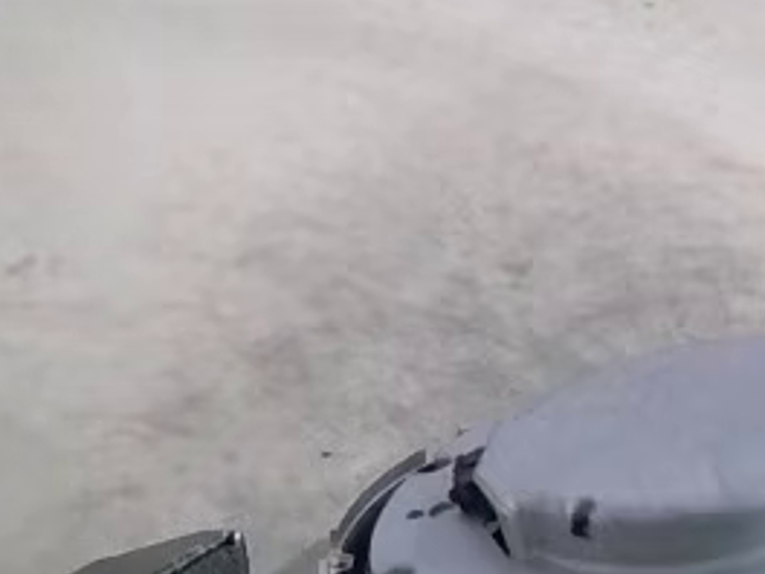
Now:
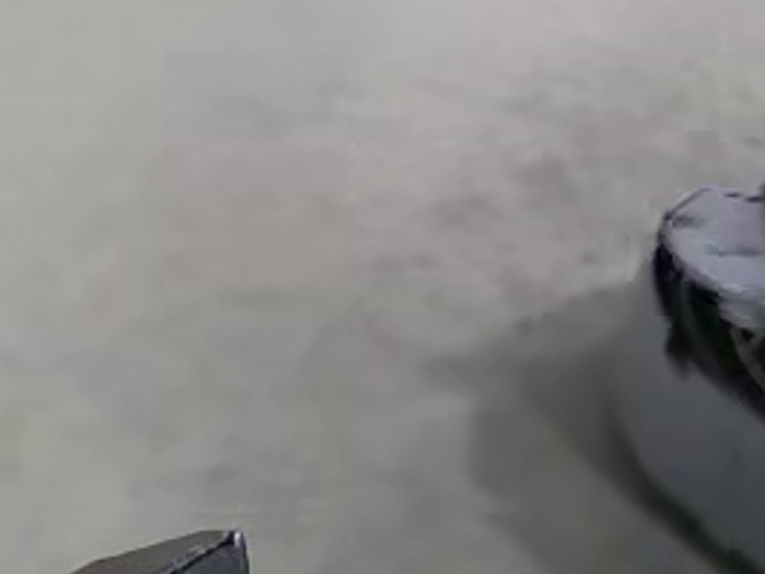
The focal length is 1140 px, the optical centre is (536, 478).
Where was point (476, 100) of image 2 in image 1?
[201, 264]
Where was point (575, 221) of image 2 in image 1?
[312, 410]
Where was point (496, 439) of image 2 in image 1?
out of view
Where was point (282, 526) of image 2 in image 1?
out of view
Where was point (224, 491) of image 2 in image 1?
out of view
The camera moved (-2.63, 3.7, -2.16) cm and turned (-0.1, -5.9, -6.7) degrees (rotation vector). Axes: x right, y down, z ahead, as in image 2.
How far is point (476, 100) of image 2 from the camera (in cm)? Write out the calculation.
Same point in image 1: (201, 264)
Lens distortion: small
Without the rotation = (201, 264) rotated by (0.1, 5.9, 6.7) degrees = (351, 237)
Disparity in y = 237 - 100 = 137 px
Pixels from centre = 237 - 478 = -241 px
Depth = (focal length × move down - pixels from centre × move ahead) / disparity = (1140 × 3.7 - (-241) × (-2.16)) / 137 = (4218 - 520.56) / 137 = 3697.44 / 137 = 27.0 cm
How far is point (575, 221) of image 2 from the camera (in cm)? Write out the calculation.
Same point in image 1: (312, 410)
Lens distortion: small
Without the rotation = (312, 410) rotated by (0.1, 5.9, 6.7) degrees = (441, 390)
Disparity in y = 390 - 221 = 169 px
Pixels from centre = 390 - 478 = -88 px
Depth = (focal length × move down - pixels from centre × move ahead) / disparity = (1140 × 3.7 - (-88) × (-2.16)) / 169 = (4218 - 190.08) / 169 = 4027.92 / 169 = 23.8 cm
